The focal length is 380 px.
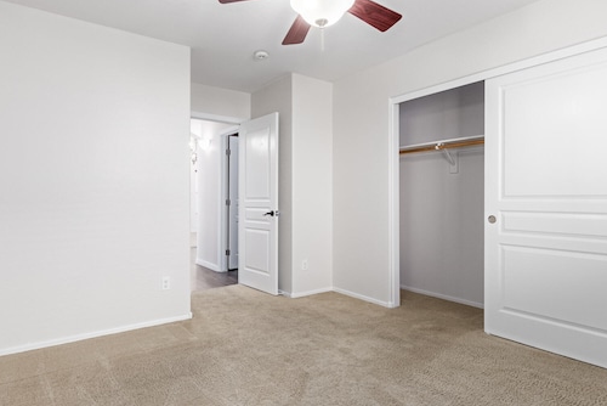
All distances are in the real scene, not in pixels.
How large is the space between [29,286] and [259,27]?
2.68m

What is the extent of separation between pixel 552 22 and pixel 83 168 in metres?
3.67

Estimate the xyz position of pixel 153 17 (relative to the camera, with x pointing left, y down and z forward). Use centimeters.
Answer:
(119, -146, 292)

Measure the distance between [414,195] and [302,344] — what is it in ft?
8.12

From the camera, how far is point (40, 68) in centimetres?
278

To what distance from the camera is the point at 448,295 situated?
14.0ft

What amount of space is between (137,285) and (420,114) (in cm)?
351

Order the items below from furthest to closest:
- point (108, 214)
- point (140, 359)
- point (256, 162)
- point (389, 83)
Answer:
point (256, 162)
point (389, 83)
point (108, 214)
point (140, 359)

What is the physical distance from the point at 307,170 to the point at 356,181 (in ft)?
1.89

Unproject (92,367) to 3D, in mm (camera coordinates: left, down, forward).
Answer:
(1389, 1081, 2446)

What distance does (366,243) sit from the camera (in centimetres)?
418

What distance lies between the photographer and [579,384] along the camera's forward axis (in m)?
2.30

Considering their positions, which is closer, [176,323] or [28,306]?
[28,306]

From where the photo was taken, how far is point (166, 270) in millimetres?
3382

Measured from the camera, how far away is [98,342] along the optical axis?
2888mm

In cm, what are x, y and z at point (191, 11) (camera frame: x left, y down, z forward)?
(86, -146, 283)

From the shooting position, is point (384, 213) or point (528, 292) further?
point (384, 213)

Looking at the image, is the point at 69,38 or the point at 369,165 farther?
the point at 369,165

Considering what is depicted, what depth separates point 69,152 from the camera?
2.90 metres

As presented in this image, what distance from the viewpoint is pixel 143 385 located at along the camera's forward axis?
2.21 m

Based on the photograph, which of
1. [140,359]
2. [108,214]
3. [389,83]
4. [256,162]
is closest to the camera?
[140,359]

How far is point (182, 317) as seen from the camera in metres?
3.45

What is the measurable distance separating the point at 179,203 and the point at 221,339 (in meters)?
1.28
